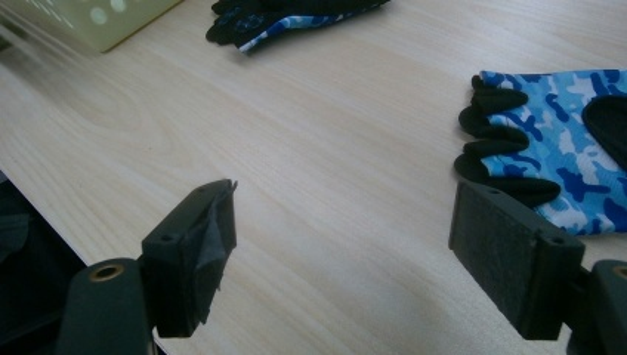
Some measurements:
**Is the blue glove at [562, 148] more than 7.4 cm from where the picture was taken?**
Yes

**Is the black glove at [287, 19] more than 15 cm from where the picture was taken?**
Yes

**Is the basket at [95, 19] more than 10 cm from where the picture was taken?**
Yes

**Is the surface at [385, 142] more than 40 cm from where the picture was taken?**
No

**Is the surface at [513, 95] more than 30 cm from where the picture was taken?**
No

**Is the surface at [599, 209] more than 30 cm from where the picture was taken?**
No

